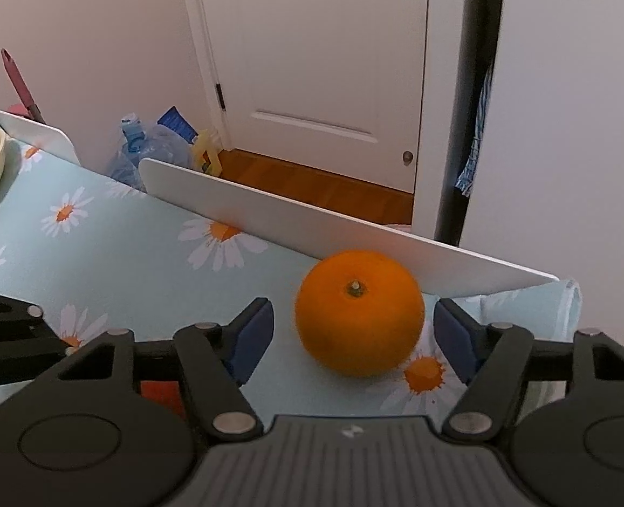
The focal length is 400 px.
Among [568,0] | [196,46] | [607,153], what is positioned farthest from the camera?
[196,46]

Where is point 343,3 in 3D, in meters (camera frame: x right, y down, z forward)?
(0.073, -0.675, 0.941)

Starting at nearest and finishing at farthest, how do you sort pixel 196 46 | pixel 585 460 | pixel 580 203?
pixel 585 460 < pixel 580 203 < pixel 196 46

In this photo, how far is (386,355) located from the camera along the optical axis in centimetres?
16.4

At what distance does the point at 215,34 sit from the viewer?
1.22m

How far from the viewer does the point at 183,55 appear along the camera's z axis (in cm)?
126.4

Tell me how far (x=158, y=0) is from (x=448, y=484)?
1417 millimetres

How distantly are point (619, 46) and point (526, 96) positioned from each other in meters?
0.06

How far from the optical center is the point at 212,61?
4.322ft

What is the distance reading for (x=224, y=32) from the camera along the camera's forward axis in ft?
3.93

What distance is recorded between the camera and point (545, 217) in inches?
8.85

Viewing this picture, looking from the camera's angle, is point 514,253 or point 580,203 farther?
point 514,253

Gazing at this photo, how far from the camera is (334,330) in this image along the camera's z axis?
0.17 m

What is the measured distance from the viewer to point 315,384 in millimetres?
187

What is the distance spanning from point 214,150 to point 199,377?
5.011 feet

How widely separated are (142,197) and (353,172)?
3.878 ft

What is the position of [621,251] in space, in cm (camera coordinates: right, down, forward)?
(20.6, 0.5, 21.2)

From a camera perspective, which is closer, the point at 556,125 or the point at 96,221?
the point at 556,125

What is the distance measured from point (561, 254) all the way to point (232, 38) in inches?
50.45

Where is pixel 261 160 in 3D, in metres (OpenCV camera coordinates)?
(-0.202, -0.365, 1.560)

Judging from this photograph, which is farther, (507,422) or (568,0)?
(568,0)

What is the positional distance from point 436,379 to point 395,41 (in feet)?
3.32

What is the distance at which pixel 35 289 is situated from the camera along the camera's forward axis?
0.789 ft
